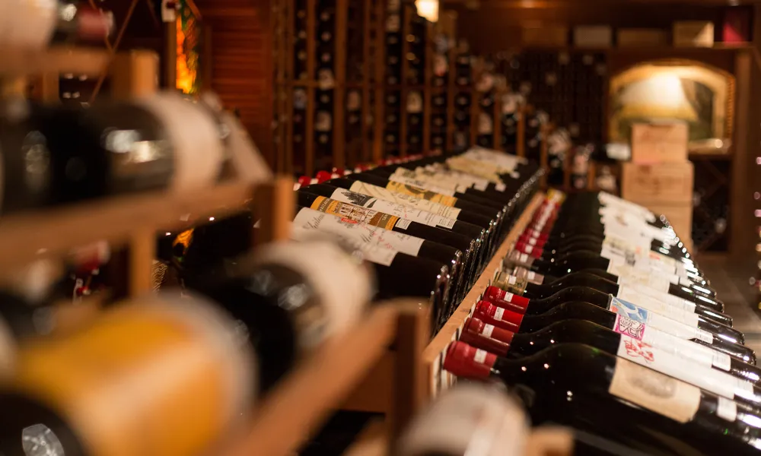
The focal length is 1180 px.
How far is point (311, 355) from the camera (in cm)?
89.7
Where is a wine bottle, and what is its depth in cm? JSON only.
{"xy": [612, 324], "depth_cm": 114.6}
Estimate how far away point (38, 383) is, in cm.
83.1
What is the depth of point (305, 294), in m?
0.904
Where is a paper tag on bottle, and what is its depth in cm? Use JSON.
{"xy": [358, 231], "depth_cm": 110.4}
